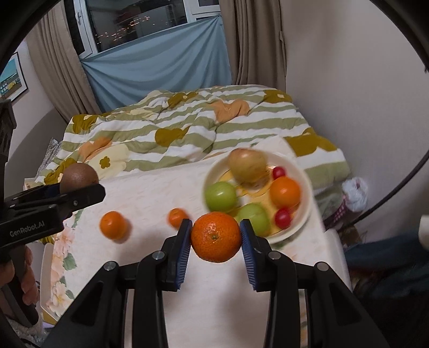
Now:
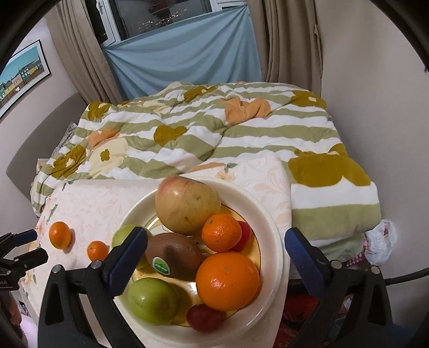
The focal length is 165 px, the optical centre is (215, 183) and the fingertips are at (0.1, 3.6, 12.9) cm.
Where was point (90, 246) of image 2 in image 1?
[171, 213]
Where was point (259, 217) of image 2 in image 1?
[291, 165]
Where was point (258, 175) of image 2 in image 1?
[274, 147]
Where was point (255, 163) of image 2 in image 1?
[268, 141]
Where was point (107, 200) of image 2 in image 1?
[160, 182]
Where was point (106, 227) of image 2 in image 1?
[172, 201]
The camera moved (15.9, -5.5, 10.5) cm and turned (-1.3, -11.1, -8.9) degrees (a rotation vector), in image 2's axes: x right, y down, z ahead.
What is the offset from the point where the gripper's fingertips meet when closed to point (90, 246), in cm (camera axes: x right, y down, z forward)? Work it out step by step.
Match in image 1: (171, 213)
Lens distortion: too large to triangulate
Depth ~ 17.7 cm
Right of the camera ~ -18.3 cm
Down from the camera ~ 9.3 cm
Offset = (right, down, depth) - fingertips = (-18.3, 9.3, 17.7) - (0.1, 3.6, 12.9) = (-18.4, 5.7, 4.8) cm
Between the fingers? no
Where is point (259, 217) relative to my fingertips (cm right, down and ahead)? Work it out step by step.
Match in image 1: (291, 165)
Lens distortion: too large to triangulate
Depth ~ 16.7 cm
Right of the camera ~ 4.6 cm
Down from the camera ~ 3.6 cm
Offset = (right, down, depth) - fingertips = (4.6, 3.6, 16.7) - (0.1, 3.6, 12.9) = (4.5, 0.0, 3.8) cm
Between the fingers? no
